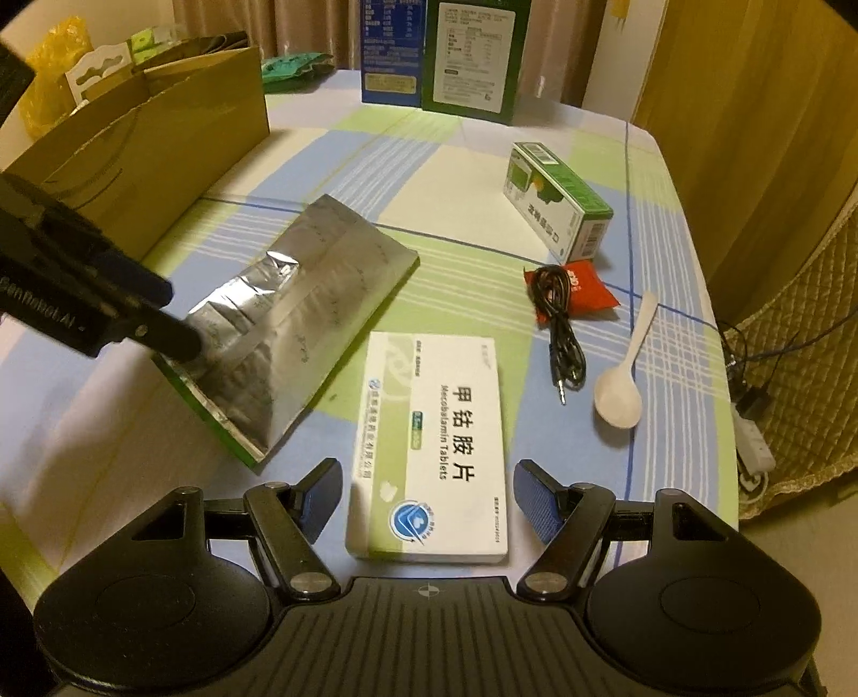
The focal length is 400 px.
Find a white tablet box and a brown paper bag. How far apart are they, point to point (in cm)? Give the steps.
White tablet box: at (434, 439), depth ≈ 19.2 cm
Brown paper bag: at (140, 156), depth ≈ 24.2 cm
Offset in the image plane ≈ 33.2 cm
Depth offset = 24.2 - 19.2 = 5.0 cm
Straight-line distance = sqrt(offset in the image plane^2 + depth offset^2) = sqrt(33.2^2 + 5.0^2) = 33.6 cm
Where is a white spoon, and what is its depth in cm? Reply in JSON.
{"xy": [622, 386], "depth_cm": 23.5}
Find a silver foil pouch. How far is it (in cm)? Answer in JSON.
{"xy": [289, 317], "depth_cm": 21.4}
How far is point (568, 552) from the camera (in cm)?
6.6
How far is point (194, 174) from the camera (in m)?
0.326
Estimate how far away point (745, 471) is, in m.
0.520
